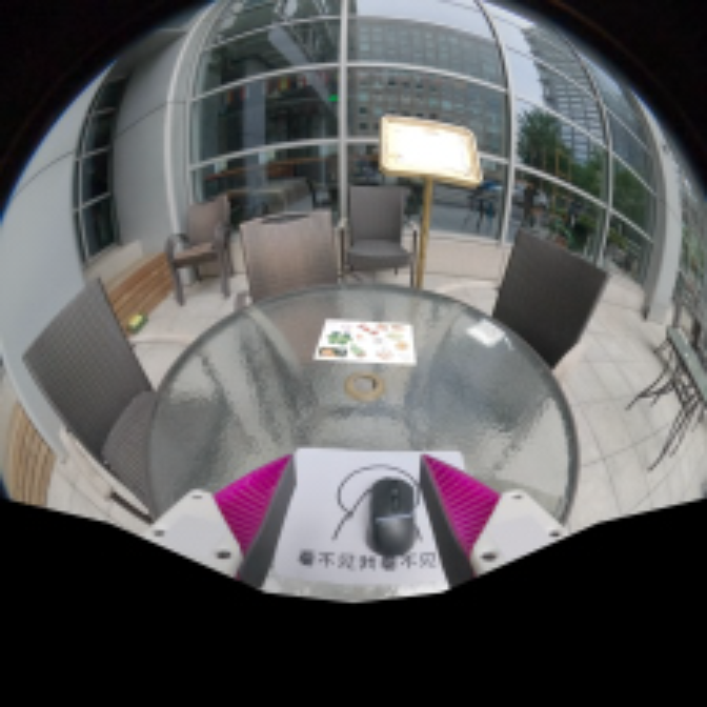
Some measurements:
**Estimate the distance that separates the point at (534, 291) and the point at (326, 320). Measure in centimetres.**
98.6 cm

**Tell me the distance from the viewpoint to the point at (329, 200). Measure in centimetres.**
270.6 cm

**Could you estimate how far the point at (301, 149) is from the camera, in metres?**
2.296 m

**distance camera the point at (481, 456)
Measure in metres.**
0.396 m

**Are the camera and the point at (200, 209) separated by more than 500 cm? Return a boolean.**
false

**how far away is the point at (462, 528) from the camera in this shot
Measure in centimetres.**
8.1 cm

